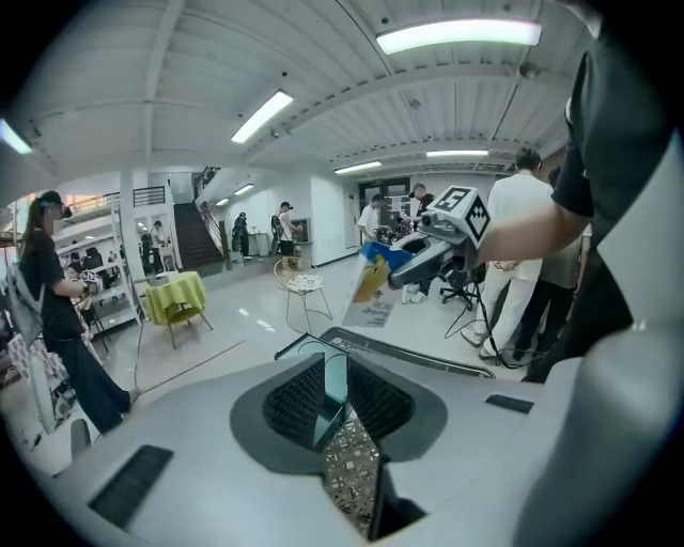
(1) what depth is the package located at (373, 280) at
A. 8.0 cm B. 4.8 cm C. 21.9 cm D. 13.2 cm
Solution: C
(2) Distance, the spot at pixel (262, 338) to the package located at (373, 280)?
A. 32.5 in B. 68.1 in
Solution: B
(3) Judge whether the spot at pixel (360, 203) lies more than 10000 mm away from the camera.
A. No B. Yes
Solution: A
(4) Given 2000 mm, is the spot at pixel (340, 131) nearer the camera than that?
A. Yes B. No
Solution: B
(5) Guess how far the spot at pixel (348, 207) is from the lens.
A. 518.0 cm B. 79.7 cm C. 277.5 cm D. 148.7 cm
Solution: A
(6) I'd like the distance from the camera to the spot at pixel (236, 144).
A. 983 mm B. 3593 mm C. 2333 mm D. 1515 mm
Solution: C
